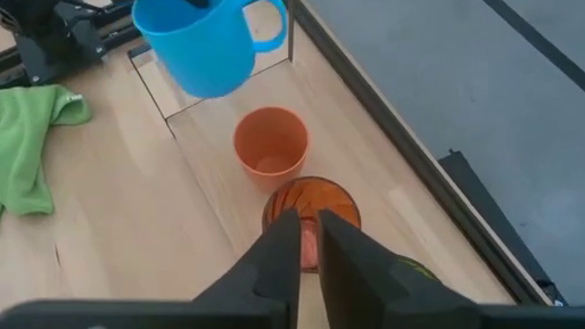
What's the camera depth reading for point (419, 64)?
1) 11.9 feet
2) 8.1 feet
3) 5.5 feet
-> 3
Camera-to-point (521, 140) range?
1) 5.0 feet
2) 8.2 feet
3) 13.5 feet
-> 1
Say whether point (525, 221) sits closer to the lens than point (215, 248) does.
1) No
2) Yes
-> 1
Next, the distance between point (328, 132) and point (215, 248).
1) 0.7 feet
2) 0.4 feet
-> 1
What's the camera-distance offset of point (543, 14) beyond point (328, 132)?
1) 4.2 feet
2) 2.1 feet
3) 8.4 feet
-> 1
what depth is point (293, 70) at
1) 1.8 feet
2) 3.0 feet
-> 1
